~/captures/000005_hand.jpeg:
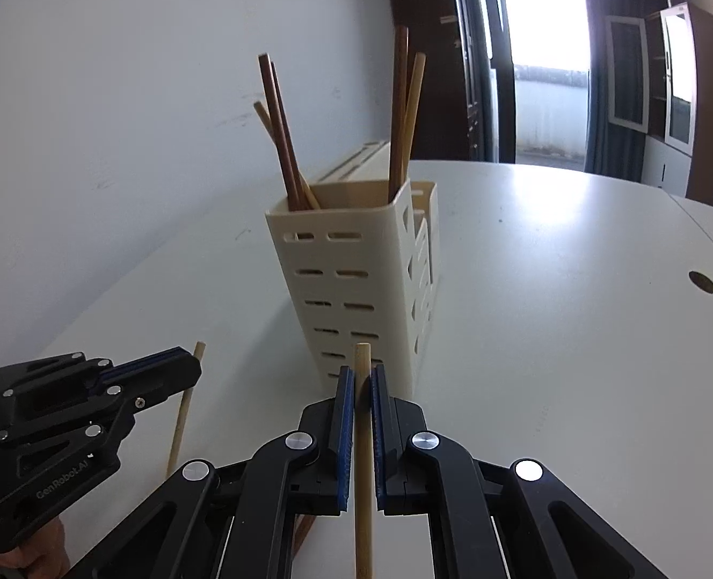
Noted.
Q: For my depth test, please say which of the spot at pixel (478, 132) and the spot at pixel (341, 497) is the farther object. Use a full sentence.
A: Of the spot at pixel (478, 132) and the spot at pixel (341, 497), the more distant from the viewpoint is the spot at pixel (478, 132).
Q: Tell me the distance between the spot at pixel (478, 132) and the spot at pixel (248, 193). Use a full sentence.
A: The spot at pixel (248, 193) lies at a distance from the spot at pixel (478, 132) of about 211.9 centimetres.
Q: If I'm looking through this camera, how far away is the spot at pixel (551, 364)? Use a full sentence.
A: The camera sees the spot at pixel (551, 364) at a depth of 24.7 centimetres.
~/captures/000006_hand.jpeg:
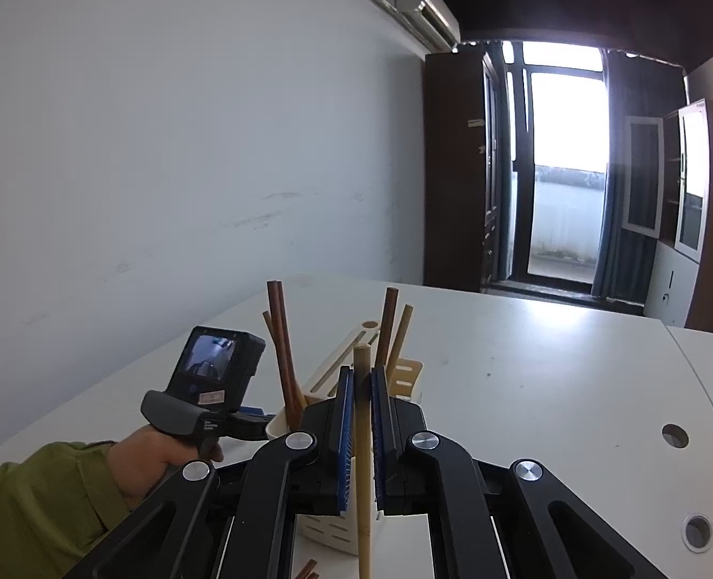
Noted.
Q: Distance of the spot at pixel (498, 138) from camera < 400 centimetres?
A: Yes
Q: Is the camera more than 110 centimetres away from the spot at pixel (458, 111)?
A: Yes
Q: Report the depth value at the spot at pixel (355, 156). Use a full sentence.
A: The spot at pixel (355, 156) sits 141.9 centimetres from the camera.
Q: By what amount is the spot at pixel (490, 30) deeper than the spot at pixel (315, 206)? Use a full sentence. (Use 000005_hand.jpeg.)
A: Subtracting the depth of the spot at pixel (315, 206) from that of the spot at pixel (490, 30) gives 186.1 centimetres.
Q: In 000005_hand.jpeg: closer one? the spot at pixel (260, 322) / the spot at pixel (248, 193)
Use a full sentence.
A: Comparing the spot at pixel (260, 322) and the spot at pixel (248, 193), the smaller distance from the camera belongs to the spot at pixel (260, 322).
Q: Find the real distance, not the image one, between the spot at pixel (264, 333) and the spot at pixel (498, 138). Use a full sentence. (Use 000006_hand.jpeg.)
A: distance from the spot at pixel (264, 333) to the spot at pixel (498, 138) is roughly 251.8 centimetres
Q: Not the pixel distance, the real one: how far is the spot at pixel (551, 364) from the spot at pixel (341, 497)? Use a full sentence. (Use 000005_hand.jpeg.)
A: The spot at pixel (341, 497) lies at a distance from the spot at pixel (551, 364) of about 25.2 centimetres.
